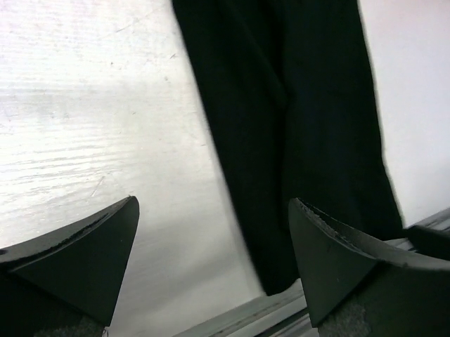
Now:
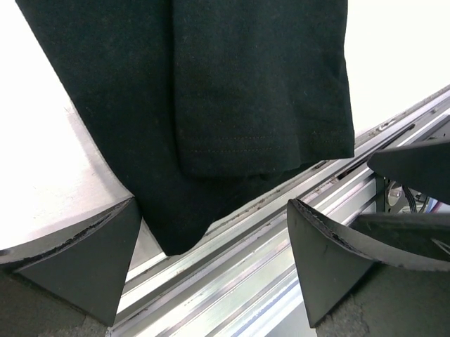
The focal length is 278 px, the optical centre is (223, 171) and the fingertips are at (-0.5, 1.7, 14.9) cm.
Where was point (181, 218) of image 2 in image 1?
[280, 259]
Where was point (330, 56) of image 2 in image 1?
[373, 163]
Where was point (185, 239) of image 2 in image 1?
[283, 279]
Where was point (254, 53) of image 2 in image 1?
[328, 154]
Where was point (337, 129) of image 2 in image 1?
[387, 214]
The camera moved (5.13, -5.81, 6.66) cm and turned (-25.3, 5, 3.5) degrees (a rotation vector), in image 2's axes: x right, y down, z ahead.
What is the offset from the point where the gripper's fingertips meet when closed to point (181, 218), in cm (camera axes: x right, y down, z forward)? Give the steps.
In image 1: (280, 259)
Lens distortion: small
Without the rotation = (280, 259) rotated by (25.3, -5, -3.5) degrees = (254, 130)
Parallax in y = 130 - 218 = -88 px
Pixels from centre = 130 - 171 = -41 px
Depth = (focal length × move down - pixels from centre × move ahead) / parallax = (278 × (-5.81) - (-41) × 6.66) / (-88) = (-1615.18 - (-273.06)) / (-88) = -1342.12 / (-88) = 15.3 cm
Right of the camera = (x - centre x) × depth / focal length = (181 - 223) × 15.3 / 278 = -2.3 cm
Down from the camera = (y - centre y) × depth / focal length = (218 - 171) × 15.3 / 278 = 2.6 cm
From the fingertips = (right, down, depth) - fingertips = (-2.3, 2.6, 15.3) - (-0.5, 1.7, 14.9) = (-1.8, 0.9, 0.4) cm
Between the fingers? yes
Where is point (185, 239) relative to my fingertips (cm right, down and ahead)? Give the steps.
In image 1: (283, 279)
Lens distortion: small
Without the rotation = (283, 279) rotated by (25.3, -5, -3.5) degrees = (257, 148)
Parallax in y = 148 - 239 = -91 px
Pixels from centre = 148 - 171 = -23 px
Depth = (focal length × move down - pixels from centre × move ahead) / parallax = (278 × (-5.81) - (-23) × 6.66) / (-91) = (-1615.18 - (-153.18)) / (-91) = -1462 / (-91) = 16.1 cm
Right of the camera = (x - centre x) × depth / focal length = (185 - 223) × 16.1 / 278 = -2.2 cm
Down from the camera = (y - centre y) × depth / focal length = (239 - 171) × 16.1 / 278 = 3.9 cm
From the fingertips = (right, down, depth) - fingertips = (-2.2, 3.9, 16.1) - (-0.5, 1.7, 14.9) = (-1.7, 2.2, 1.2) cm
Between the fingers? no
